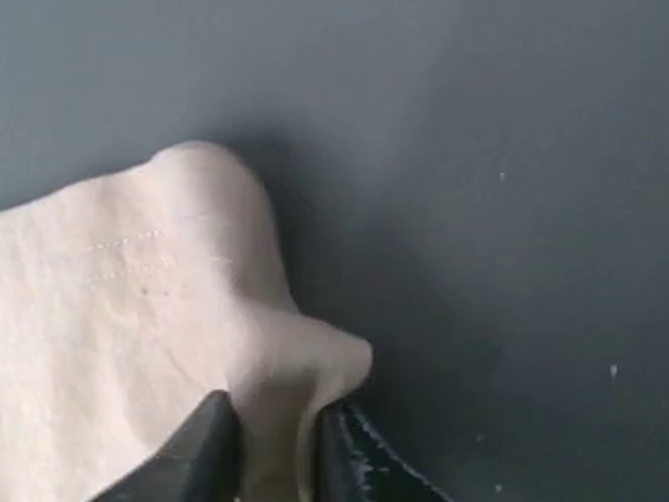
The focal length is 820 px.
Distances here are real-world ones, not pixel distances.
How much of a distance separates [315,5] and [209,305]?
5.9 centimetres

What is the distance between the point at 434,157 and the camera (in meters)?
0.138

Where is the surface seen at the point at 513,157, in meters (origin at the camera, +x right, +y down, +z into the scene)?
(0.028, -0.015, 0.130)

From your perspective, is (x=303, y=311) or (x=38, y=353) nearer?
(x=303, y=311)

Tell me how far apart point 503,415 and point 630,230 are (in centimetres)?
3.6

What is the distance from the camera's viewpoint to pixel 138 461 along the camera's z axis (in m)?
0.184

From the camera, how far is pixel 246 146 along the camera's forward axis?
16.2 cm

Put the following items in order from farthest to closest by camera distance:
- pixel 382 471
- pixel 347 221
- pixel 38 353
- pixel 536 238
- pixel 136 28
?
pixel 38 353, pixel 136 28, pixel 347 221, pixel 536 238, pixel 382 471

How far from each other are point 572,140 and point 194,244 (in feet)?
0.232

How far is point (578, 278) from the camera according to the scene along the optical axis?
0.411 feet

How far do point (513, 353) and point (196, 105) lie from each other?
0.082 meters

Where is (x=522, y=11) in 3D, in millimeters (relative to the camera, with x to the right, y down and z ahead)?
(29, -37, 128)

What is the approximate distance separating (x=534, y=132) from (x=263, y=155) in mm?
55

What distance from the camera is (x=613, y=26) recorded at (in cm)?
12.1

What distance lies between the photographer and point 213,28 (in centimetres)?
16.5

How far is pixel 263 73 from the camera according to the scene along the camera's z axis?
158mm

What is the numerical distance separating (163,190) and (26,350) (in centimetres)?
7.3

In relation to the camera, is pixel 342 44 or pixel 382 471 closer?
pixel 382 471

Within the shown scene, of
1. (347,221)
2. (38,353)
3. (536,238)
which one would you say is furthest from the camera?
(38,353)

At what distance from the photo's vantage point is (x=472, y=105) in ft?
0.439

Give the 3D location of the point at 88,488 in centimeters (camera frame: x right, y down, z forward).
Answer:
(-6.1, 5.9, 19.6)

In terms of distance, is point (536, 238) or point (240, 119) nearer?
point (536, 238)

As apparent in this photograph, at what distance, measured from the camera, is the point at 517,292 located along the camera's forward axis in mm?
131
